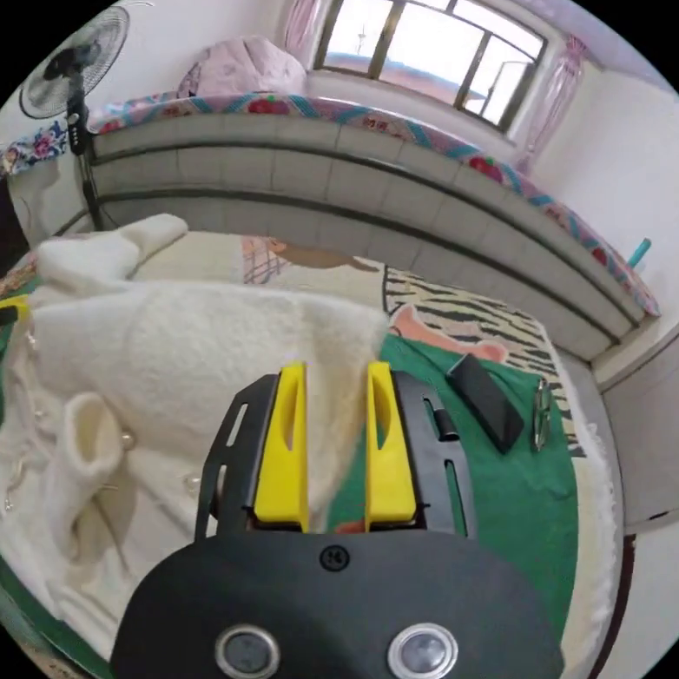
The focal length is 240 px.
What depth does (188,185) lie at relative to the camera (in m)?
0.959

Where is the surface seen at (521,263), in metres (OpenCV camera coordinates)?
(0.960, -0.436, 1.068)

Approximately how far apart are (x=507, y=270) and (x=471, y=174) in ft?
1.842

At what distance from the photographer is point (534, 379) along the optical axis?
50.6 cm

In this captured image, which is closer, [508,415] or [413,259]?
[508,415]

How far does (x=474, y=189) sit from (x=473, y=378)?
890mm

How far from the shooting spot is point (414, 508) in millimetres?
55

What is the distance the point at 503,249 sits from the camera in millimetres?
1040

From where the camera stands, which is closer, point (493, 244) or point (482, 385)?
point (482, 385)

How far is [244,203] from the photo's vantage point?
1042mm

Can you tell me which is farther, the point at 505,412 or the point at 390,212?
the point at 390,212

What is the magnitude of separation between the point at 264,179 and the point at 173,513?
3.946ft

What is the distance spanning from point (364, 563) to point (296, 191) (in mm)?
1213

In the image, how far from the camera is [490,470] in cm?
35.3

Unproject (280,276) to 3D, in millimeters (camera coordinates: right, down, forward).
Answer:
(-135, -148, 550)

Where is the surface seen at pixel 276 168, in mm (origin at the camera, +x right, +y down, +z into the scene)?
(-268, -751, 912)

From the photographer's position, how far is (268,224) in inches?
44.23

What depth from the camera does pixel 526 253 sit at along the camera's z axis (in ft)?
3.339

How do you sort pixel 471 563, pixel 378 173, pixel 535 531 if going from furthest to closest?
pixel 378 173 → pixel 535 531 → pixel 471 563

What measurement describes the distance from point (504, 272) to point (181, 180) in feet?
5.621

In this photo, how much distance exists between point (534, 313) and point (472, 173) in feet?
3.196

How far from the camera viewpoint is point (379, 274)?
62.5cm

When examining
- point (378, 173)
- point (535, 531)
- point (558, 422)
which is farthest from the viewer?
point (378, 173)
